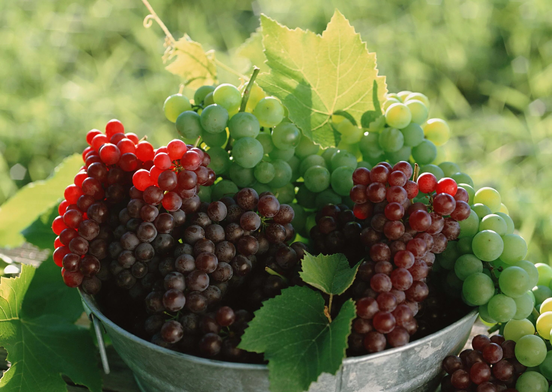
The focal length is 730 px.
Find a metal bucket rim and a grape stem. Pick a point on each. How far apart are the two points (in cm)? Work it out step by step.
Metal bucket rim: pixel (258, 367), depth ≈ 44.5 cm
Grape stem: pixel (249, 88), depth ≈ 57.7 cm
Difference across the image ≈ 19.0 cm
Depth difference = 57.7 - 44.5 = 13.2 cm
Total distance = sqrt(difference across the image^2 + depth difference^2) = sqrt(19.0^2 + 13.2^2) = 23.1 cm
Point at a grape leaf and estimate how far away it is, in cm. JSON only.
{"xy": [320, 74], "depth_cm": 57.2}
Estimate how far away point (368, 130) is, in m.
0.597
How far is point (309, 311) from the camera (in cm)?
48.0
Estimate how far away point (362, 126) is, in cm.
58.4
